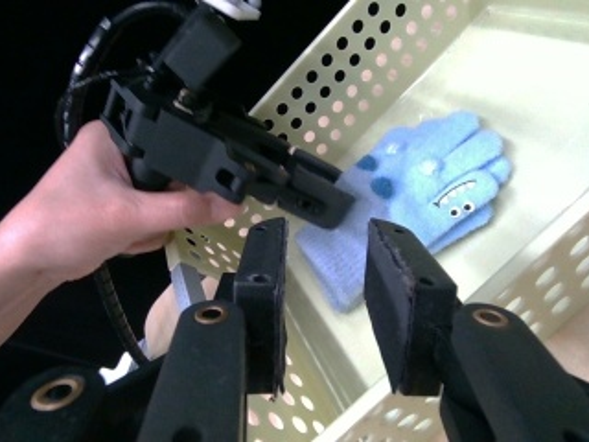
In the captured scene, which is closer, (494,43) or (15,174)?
(494,43)

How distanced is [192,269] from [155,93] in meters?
0.106

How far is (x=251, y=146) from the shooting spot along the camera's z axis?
23.7cm

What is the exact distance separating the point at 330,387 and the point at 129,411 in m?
0.189

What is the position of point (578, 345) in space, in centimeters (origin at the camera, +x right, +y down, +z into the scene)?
(12.0, 5.2, 16.9)

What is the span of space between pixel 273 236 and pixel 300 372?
0.163 m

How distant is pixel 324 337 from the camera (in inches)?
9.89

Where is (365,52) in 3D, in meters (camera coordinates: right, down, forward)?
(0.050, -0.118, 0.281)

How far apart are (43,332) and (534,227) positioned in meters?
1.217

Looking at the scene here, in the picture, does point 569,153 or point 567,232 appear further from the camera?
point 569,153

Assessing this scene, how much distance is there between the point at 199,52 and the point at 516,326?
175 millimetres

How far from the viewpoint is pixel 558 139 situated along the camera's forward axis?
216mm

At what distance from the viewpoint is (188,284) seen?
0.233 metres

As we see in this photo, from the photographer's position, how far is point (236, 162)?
7.31 inches

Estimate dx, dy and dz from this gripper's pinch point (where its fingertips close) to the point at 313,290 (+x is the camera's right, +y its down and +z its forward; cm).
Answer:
(0.7, 3.9, 16.2)

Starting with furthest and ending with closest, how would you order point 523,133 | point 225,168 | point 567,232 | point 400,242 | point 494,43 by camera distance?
point 494,43 > point 523,133 > point 225,168 > point 567,232 > point 400,242

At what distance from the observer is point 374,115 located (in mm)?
313

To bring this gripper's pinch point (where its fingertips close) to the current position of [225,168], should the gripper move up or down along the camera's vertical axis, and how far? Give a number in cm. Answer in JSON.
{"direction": "up", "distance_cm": 3.3}

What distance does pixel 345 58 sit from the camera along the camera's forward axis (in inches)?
10.90

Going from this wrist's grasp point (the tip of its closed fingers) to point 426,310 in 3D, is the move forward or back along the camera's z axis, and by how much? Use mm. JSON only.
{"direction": "back", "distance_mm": 40}

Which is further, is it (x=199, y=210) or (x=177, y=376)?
(x=199, y=210)

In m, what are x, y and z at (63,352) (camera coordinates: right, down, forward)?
(-0.662, 0.377, 1.121)

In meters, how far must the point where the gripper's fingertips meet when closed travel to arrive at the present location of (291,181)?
0.110

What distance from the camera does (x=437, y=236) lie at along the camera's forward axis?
0.213 meters

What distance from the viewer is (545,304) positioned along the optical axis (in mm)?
153

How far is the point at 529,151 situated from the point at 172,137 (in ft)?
0.628

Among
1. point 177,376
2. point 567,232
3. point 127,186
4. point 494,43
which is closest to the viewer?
point 177,376
